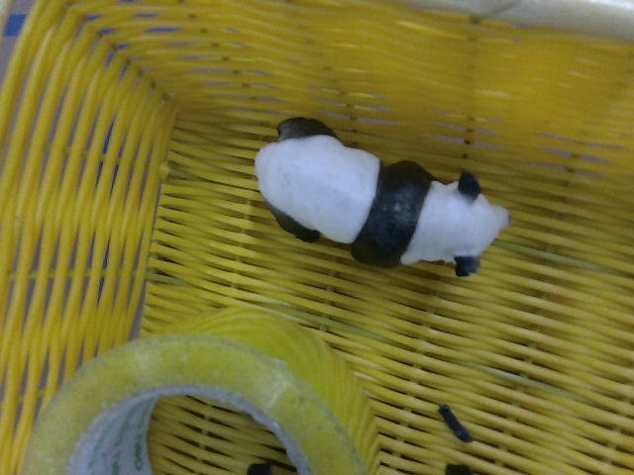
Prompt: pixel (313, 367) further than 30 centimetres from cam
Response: No.

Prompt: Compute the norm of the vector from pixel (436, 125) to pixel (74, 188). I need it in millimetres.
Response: 133 millimetres or so.

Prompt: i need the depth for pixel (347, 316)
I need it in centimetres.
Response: The depth is 18.1 centimetres.

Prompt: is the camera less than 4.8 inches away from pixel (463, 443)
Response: No.

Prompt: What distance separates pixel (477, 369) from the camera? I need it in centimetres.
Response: 17.2 centimetres.

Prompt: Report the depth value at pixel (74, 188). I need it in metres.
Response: Roughly 0.166 metres from the viewpoint.

